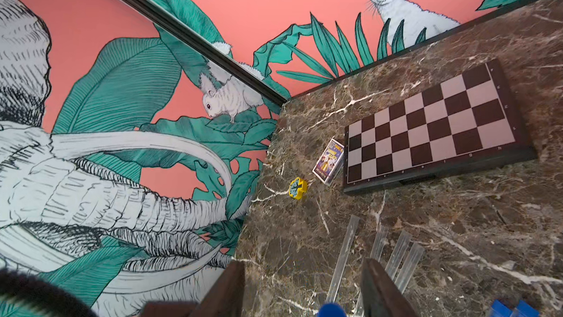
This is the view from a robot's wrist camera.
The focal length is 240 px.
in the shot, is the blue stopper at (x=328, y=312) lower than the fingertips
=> yes
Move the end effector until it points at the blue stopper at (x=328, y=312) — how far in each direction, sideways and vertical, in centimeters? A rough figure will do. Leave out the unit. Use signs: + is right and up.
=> [1, 0]
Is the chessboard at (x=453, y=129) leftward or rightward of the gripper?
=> right
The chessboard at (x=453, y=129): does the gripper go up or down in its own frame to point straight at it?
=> down
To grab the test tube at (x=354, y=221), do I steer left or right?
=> right
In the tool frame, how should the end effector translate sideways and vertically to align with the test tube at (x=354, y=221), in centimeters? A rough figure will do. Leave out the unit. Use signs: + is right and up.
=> [10, -25]
